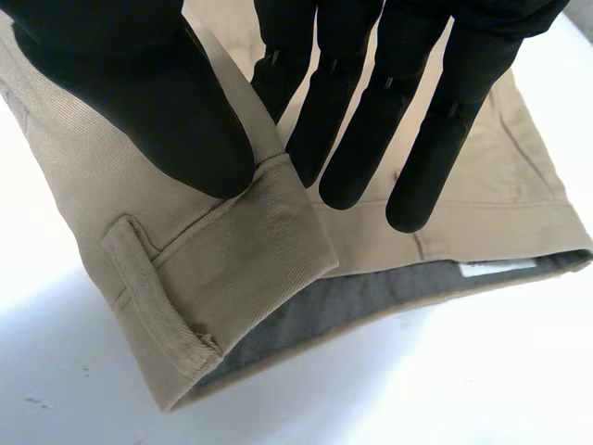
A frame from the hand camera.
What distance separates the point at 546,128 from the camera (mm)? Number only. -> 385
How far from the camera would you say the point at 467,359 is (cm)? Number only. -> 20.5
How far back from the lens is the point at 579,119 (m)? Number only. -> 0.421
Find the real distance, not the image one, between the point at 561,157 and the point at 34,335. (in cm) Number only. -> 45.0
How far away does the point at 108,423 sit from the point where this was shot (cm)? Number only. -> 13.1
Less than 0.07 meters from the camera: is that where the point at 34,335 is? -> No
